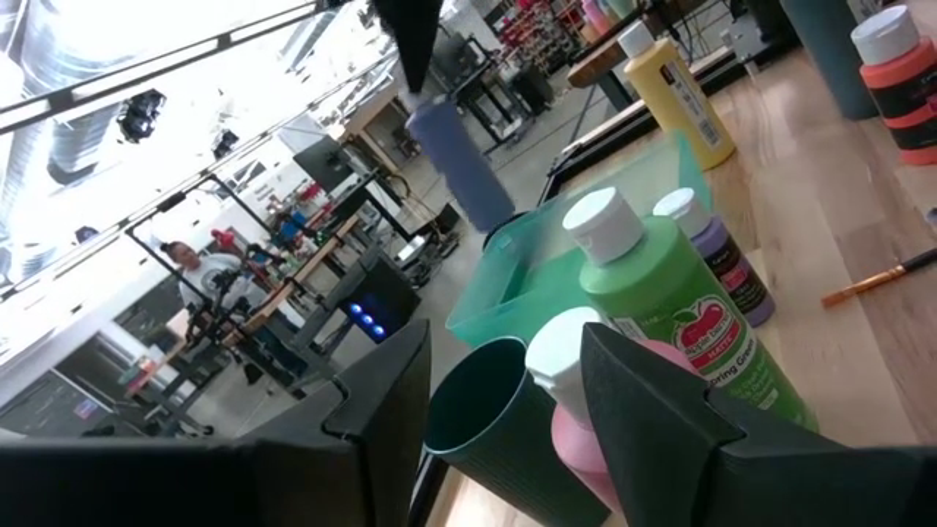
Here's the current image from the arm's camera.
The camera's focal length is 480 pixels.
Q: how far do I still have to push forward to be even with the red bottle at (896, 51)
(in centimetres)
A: Roughly 21.2 cm
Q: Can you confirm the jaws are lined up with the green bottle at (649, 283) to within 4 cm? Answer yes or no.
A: No
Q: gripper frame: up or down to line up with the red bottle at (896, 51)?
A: Up
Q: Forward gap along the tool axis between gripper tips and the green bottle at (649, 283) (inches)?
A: Roughly 3.0 in
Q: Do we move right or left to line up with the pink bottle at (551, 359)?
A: Right
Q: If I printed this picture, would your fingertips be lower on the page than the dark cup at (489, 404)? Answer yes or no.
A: No
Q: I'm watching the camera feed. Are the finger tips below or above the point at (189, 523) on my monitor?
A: Above
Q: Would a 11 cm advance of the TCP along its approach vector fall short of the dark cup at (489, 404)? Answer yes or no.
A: Yes
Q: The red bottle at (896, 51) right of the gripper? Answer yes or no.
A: Yes
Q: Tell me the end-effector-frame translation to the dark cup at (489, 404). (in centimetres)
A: Right by 0.1 cm; down by 13.3 cm; forward by 16.3 cm
